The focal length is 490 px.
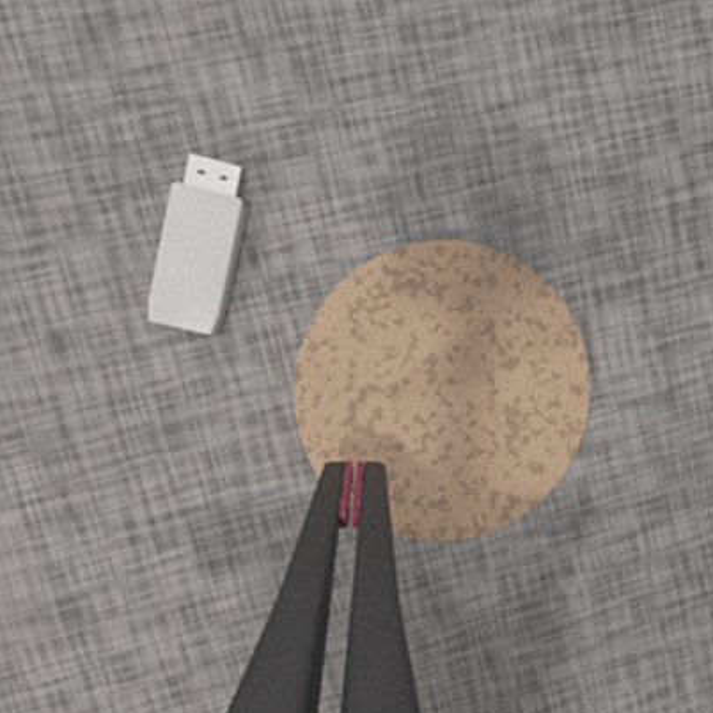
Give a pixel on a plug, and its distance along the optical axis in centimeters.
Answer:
[199,247], 14.2 centimeters

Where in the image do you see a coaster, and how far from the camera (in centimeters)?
[446, 385], 14.9 centimeters

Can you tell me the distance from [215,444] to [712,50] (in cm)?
20.3

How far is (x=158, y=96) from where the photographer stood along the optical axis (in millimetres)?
149

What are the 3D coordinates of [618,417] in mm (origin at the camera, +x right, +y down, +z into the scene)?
(88, 21, 156)

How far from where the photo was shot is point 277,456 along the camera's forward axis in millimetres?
152

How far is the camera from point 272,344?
0.151m

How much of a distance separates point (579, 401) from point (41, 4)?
0.194m

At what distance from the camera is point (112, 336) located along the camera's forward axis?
0.149 m

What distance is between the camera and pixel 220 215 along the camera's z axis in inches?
5.60

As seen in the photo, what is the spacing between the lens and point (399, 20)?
0.151m

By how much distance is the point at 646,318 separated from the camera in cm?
15.6

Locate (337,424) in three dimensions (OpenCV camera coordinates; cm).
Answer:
(-0.6, 2.1, 14.8)

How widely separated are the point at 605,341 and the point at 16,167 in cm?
18.4

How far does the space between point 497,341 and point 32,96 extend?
0.150 m

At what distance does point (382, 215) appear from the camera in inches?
5.97
